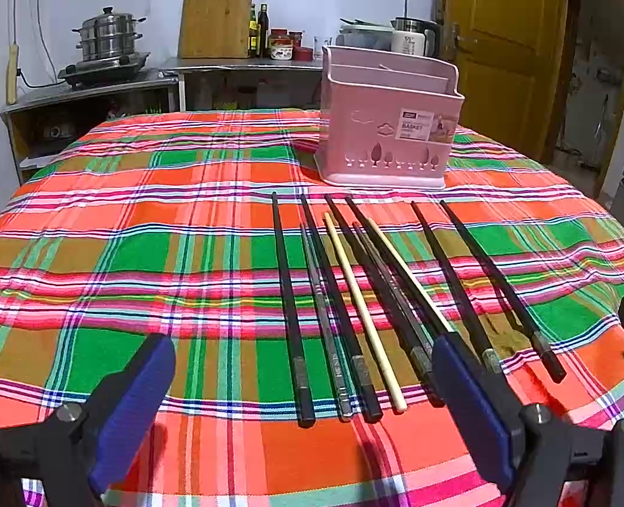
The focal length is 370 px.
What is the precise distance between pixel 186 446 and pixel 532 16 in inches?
85.59

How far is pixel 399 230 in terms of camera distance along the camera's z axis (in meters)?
0.313

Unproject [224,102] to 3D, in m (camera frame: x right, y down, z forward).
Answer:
(-0.392, -0.680, 1.522)

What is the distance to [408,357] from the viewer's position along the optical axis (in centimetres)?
19.8

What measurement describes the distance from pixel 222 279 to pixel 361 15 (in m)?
1.799

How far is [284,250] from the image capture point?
27.5cm

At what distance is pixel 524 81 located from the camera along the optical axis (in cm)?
157.9

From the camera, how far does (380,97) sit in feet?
1.086

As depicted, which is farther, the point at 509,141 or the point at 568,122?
the point at 568,122

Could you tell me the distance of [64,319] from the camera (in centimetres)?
19.1

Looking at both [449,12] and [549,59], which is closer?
[449,12]

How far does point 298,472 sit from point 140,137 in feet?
1.650

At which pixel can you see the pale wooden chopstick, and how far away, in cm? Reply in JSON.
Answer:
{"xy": [364, 310], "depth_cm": 22.4}

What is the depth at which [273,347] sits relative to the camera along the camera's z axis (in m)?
0.199

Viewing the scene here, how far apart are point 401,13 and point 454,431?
1.991 m

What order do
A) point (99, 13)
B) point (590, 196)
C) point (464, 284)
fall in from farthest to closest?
point (590, 196)
point (99, 13)
point (464, 284)

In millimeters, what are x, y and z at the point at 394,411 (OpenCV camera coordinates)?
(41, 78, 167)

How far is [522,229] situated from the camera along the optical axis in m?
0.328
